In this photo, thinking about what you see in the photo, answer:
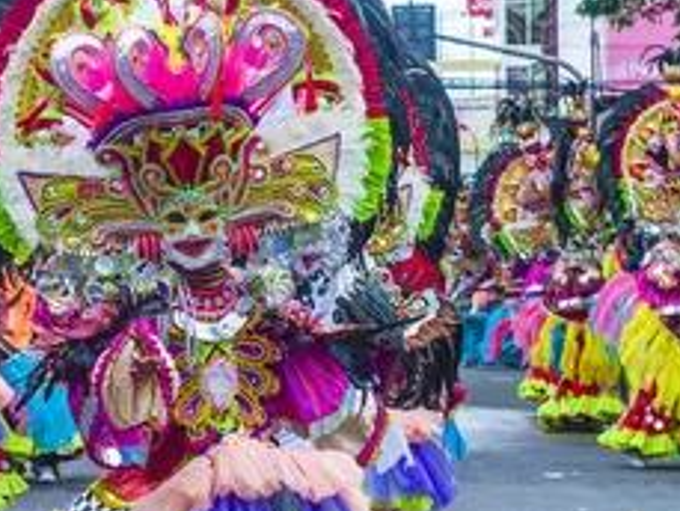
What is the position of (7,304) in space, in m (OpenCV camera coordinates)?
(-1.95, 0.29, 15.97)

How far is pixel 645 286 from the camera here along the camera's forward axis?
18.6 meters

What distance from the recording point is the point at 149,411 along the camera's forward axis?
277 inches

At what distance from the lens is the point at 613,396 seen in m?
22.9

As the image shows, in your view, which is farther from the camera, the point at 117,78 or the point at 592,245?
the point at 592,245

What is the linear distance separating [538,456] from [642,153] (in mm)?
2813

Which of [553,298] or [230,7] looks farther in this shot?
[553,298]

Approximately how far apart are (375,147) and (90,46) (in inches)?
33.9

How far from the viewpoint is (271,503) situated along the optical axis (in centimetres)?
708

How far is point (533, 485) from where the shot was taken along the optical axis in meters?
17.6

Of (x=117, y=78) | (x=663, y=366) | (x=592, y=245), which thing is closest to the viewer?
(x=117, y=78)

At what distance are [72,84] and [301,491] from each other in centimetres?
122

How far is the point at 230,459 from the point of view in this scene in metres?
6.99

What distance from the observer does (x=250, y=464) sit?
699 centimetres

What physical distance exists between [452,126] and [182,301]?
4616 millimetres

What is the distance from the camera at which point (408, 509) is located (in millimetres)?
10659

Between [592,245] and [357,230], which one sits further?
[592,245]

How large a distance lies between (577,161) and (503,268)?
6390 millimetres

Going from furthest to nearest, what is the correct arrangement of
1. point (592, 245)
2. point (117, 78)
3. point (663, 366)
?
1. point (592, 245)
2. point (663, 366)
3. point (117, 78)

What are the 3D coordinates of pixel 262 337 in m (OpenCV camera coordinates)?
(-0.21, 0.22, 7.25)

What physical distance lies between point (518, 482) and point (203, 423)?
431 inches

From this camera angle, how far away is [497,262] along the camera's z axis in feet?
101

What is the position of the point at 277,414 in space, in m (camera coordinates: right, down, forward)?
(-0.17, 0.43, 7.34)
